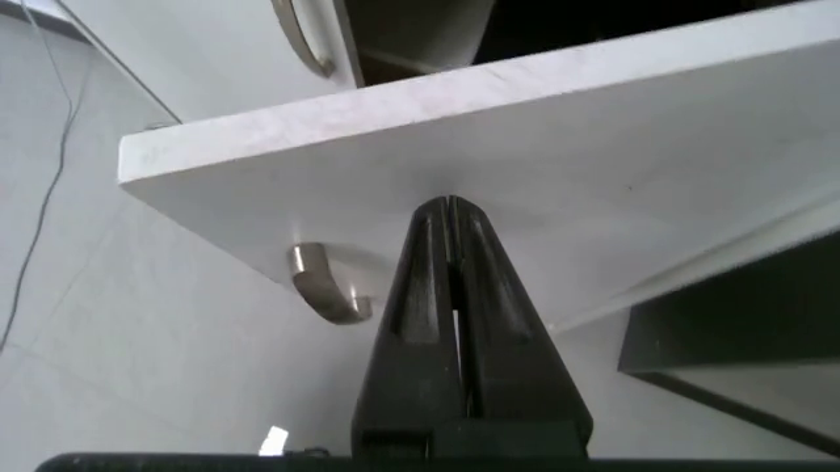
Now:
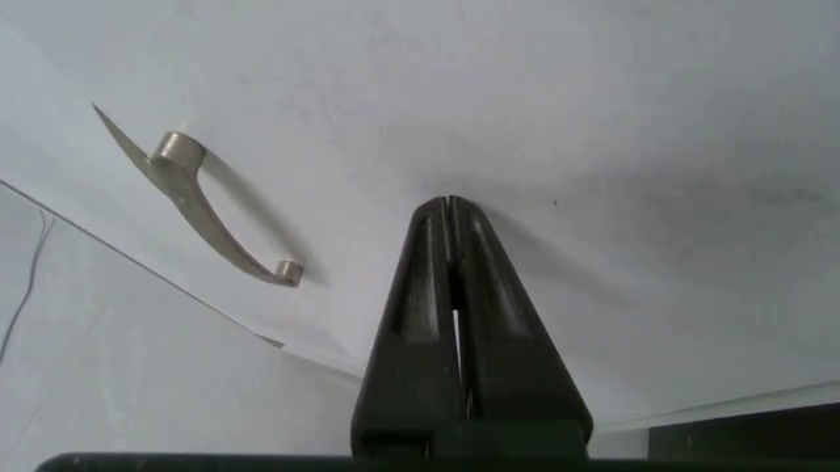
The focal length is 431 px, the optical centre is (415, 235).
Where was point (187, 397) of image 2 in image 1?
[213, 275]
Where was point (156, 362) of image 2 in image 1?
[185, 242]
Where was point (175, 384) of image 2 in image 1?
[202, 263]
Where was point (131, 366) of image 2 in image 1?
[162, 244]
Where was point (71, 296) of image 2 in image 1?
[102, 177]
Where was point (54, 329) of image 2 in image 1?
[88, 205]
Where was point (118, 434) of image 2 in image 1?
[153, 301]
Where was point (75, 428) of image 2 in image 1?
[113, 292]
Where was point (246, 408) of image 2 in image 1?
[267, 288]
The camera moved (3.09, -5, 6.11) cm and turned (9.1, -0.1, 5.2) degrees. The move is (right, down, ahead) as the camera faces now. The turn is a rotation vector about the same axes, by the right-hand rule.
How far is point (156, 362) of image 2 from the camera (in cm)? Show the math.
Same point in image 1: (185, 242)
Lens distortion: small
Corrected for the turn = (185, 242) rotated by (-9.1, 0.1, -5.2) degrees = (186, 332)
Parallax in x = 186 − 156 = 30 px
Pixels from centre = 186 − 415 = -229 px
Depth = (focal length × move right − pixels from centre × move ahead) / parallax = (431 × 3.09 − (-229) × 6.11) / 30 = (1331.79 − (-1399.19)) / 30 = 2730.98 / 30 = 91.0 cm
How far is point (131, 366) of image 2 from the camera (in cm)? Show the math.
Same point in image 1: (162, 244)
Lens distortion: small
Corrected for the turn = (162, 244) rotated by (-9.1, 0.1, -5.2) degrees = (163, 337)
Parallax in x = 163 − 131 = 32 px
Pixels from centre = 163 − 415 = -252 px
Depth = (focal length × move right − pixels from centre × move ahead) / parallax = (431 × 3.09 − (-252) × 6.11) / 32 = (1331.79 − (-1539.72)) / 32 = 2871.51 / 32 = 89.7 cm
